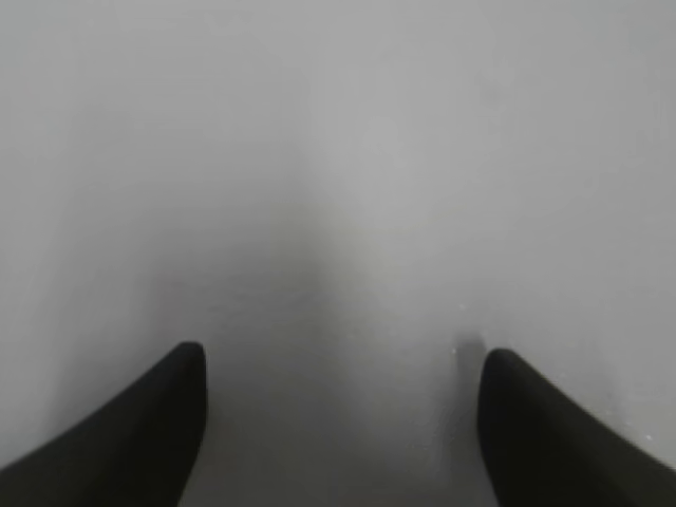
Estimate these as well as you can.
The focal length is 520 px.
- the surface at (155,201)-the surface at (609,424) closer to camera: The surface at (609,424)
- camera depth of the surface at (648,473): 2.9 in
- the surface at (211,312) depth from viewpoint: 5.2 in
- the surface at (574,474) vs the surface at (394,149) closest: The surface at (574,474)
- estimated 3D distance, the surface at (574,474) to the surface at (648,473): 0.4 in
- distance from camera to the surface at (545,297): 5.4 in
